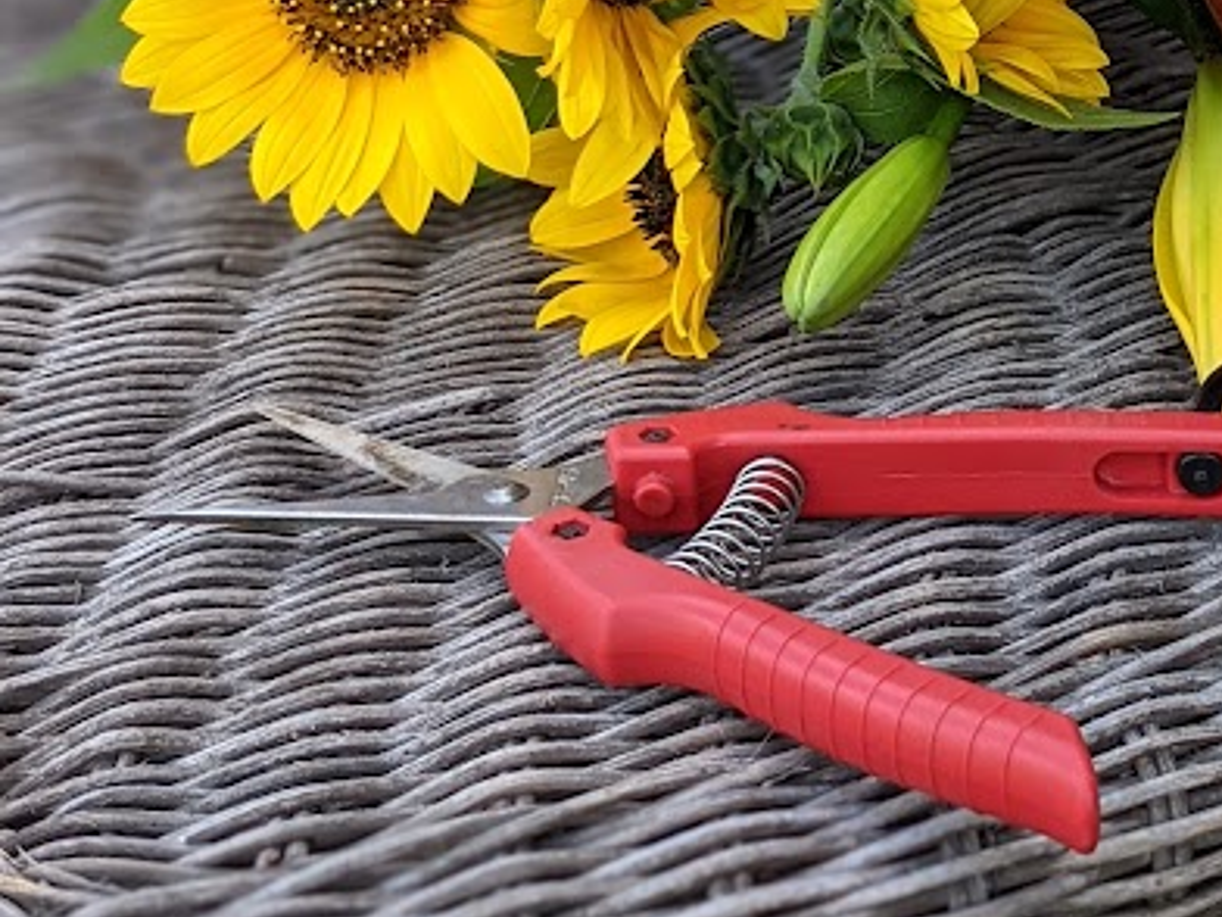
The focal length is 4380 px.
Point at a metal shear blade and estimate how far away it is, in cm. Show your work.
Pixel: (409, 488)
Edge pixels: (169, 506), (603, 491)
Apparent size = √((603 - 169)² + (506 - 491)²) = 434 px
Physical size ≈ 6.9 cm
Distance from the camera = focal length × physical size / apparent size = 4380 × 6.9 / 434 = 69.6 cm
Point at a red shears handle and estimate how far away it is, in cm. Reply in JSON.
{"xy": [961, 466], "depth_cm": 69.3}
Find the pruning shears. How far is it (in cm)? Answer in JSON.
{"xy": [824, 481], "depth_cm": 69.2}
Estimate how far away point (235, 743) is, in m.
0.650
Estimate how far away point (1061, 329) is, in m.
0.739
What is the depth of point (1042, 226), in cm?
77.4
